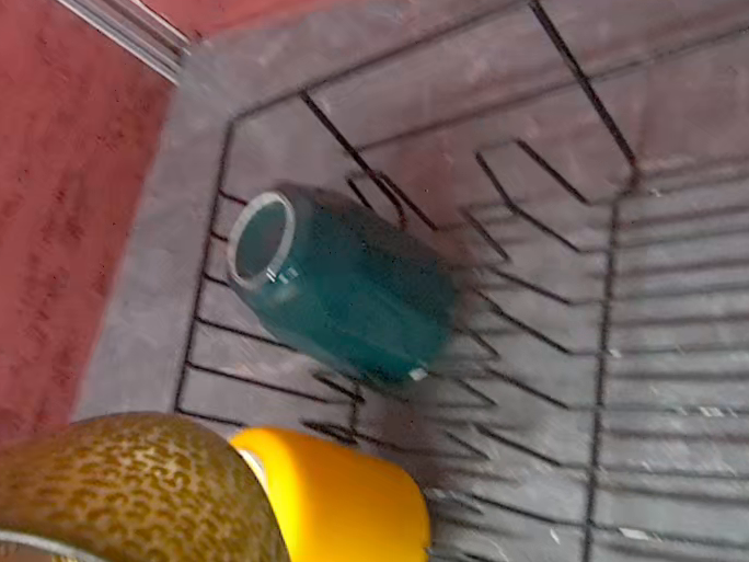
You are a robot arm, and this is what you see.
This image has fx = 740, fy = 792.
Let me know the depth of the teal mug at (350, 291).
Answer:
36.3 centimeters
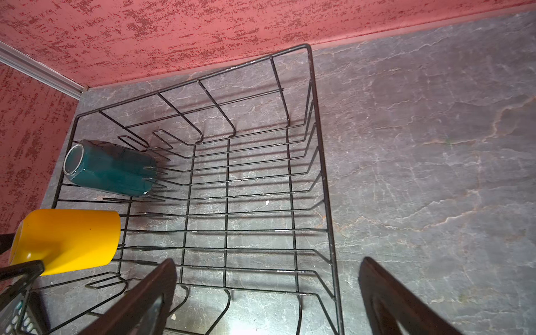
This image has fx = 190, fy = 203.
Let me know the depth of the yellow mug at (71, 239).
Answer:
25.2 centimeters
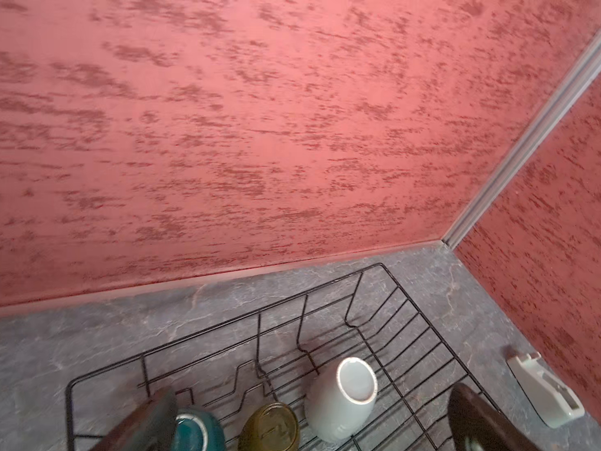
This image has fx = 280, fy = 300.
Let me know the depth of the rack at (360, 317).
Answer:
55.7 centimeters
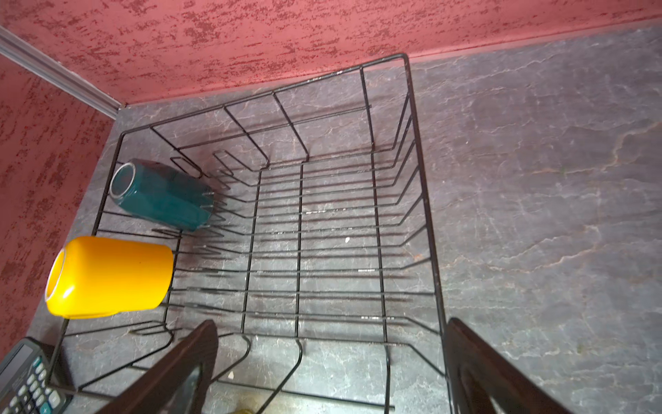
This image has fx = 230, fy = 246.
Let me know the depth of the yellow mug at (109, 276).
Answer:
25.6 centimeters
